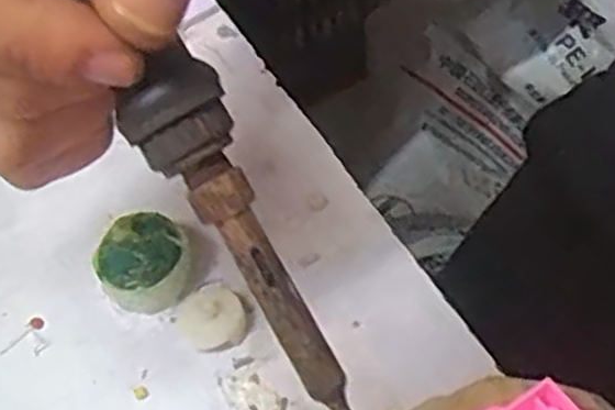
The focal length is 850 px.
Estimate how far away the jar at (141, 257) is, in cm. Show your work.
Endpoints: (143, 211), (143, 314)
Actual size ≈ 3.7 cm
Apparent size = 314 − 211 = 103 px
Depth = focal length × actual size ÷ apparent size = 850 × 3.7 ÷ 103 = 30.5 cm
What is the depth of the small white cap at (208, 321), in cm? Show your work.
Endpoints: (174, 317), (250, 317)
Actual size ≈ 2.6 cm
Apparent size = 250 − 174 = 76 px
Depth = focal length × actual size ÷ apparent size = 850 × 2.6 ÷ 76 = 29.1 cm
